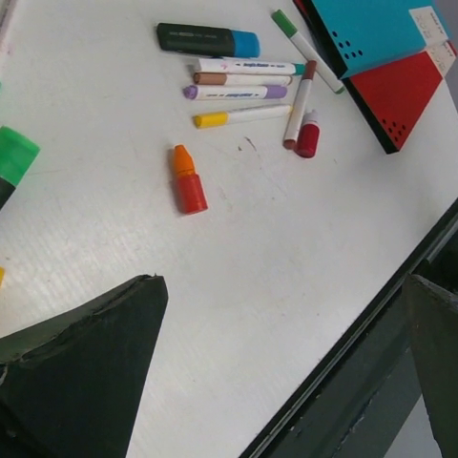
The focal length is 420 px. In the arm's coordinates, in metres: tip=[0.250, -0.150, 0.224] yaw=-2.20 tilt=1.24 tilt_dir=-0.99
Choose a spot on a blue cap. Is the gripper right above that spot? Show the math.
Blue cap: at (246, 40)
Spot straight below the gripper: (79, 302)
Error right in the picture ≈ 0.123 m
Error up in the picture ≈ 0.261 m
Picture right, in the arm's axes = (cos(yaw), sin(yaw)) = (cos(-2.20), sin(-2.20)) = (-0.589, -0.808)
Picture up, in the arm's axes = (-sin(yaw), cos(yaw)) = (0.808, -0.589)
Move = error right * picture right + error up * picture up = 0.123 * (-0.589, -0.808) + 0.261 * (0.808, -0.589) = (0.138, -0.253) m
Target = tip + move = (0.250, -0.150) + (0.138, -0.253) = (0.388, -0.403) m
Length of the move = sqrt(0.138^2 + (-0.253)^2) = 0.288 m
Lined up (within 0.02 m)? 0.288 >= 0.02, so no
